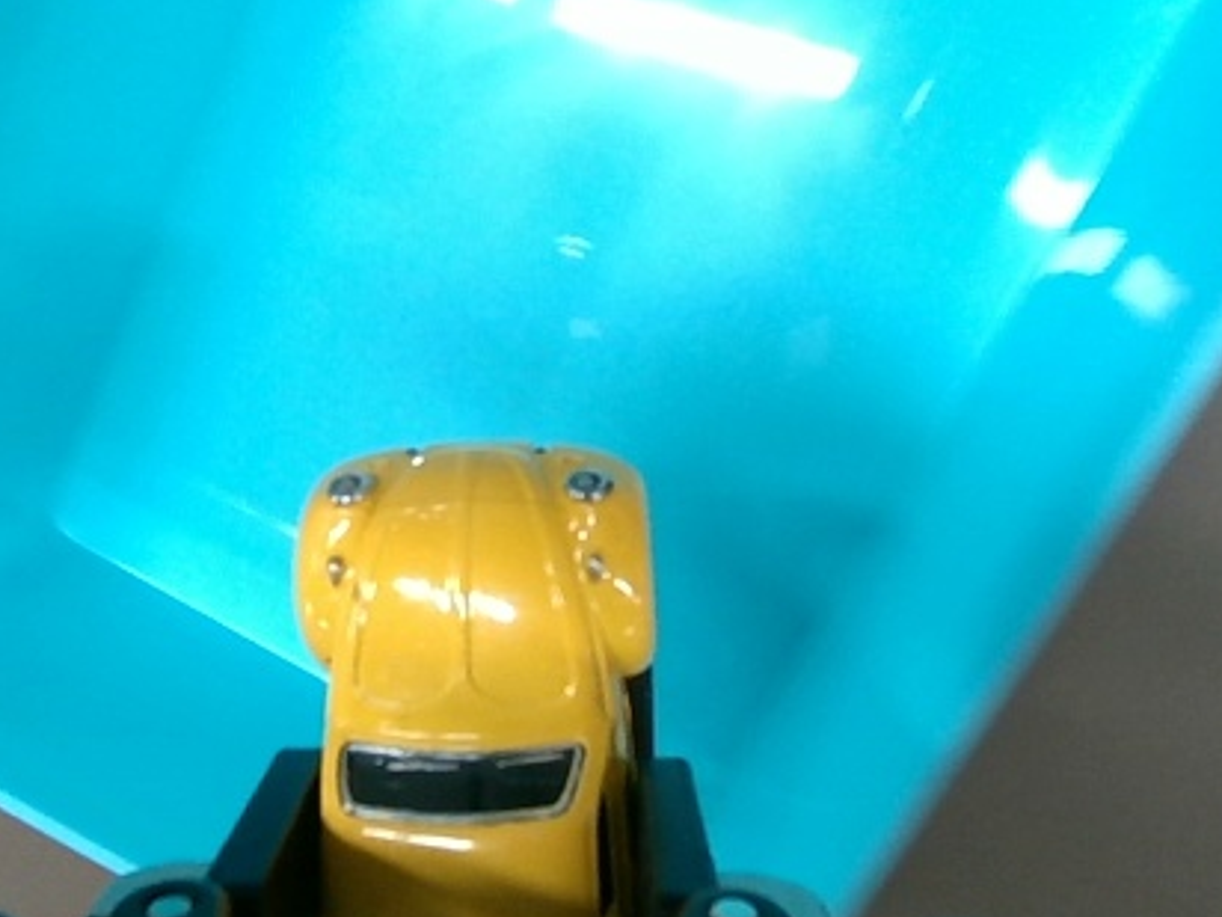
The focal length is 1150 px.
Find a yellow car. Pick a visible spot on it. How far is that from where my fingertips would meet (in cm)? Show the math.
Where the fingertips would meet: pixel (480, 860), depth ≈ 16.4 cm
Yellow car: pixel (473, 577), depth ≈ 14.7 cm
Ahead = object depth - fingertip depth = 14.7 - 16.4 = -1.7 cm
Right of the fingertips ≈ 0.0 cm
Down from the fingertips ≈ -4.3 cm
Straight-line distance = √(ahead² + right² + down²) = √((-1.7)² + 0.0² + (-4.3)²) = 4.6 cm
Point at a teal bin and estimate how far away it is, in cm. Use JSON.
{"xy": [817, 108], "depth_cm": 30.1}
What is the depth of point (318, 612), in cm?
15.3
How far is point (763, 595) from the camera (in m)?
0.33
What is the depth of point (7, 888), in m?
0.39
